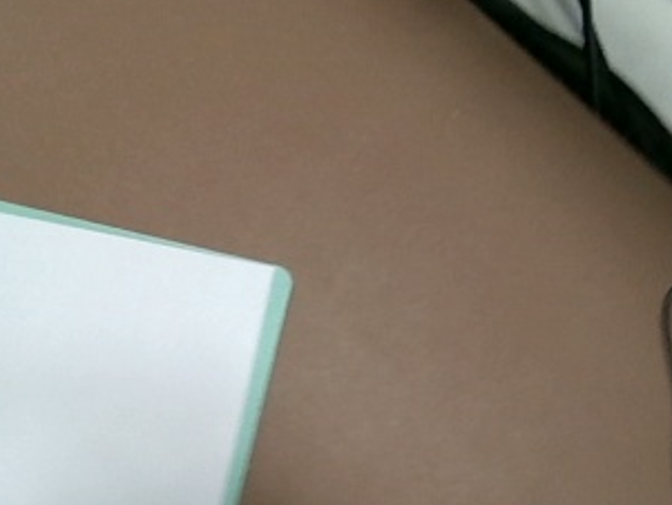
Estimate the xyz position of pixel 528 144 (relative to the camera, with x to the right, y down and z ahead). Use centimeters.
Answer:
(10.2, -5.7, 47.5)

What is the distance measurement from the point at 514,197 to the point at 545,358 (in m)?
0.087

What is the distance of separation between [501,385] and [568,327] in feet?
0.152

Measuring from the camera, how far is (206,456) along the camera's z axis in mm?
431

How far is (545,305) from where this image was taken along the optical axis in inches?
17.88

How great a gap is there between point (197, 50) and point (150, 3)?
0.040 meters

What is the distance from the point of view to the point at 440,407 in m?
0.440

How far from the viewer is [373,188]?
468 mm

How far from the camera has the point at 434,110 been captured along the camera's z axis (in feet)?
1.570

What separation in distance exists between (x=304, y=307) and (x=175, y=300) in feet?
0.223

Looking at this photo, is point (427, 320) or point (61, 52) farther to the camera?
point (61, 52)

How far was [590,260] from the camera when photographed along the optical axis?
460 mm

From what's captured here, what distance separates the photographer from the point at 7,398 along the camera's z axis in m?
0.436

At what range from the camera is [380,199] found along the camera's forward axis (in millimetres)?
466

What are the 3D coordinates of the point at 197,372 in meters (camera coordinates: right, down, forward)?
(-0.072, 0.062, 0.441)

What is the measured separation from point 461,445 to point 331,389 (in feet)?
0.233

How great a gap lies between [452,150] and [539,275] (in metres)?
0.081

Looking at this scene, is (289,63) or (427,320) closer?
(427,320)

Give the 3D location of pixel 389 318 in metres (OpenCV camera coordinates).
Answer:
(0.027, 0.035, 0.451)

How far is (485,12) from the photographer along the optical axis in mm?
501

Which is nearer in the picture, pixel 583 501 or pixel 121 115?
pixel 583 501
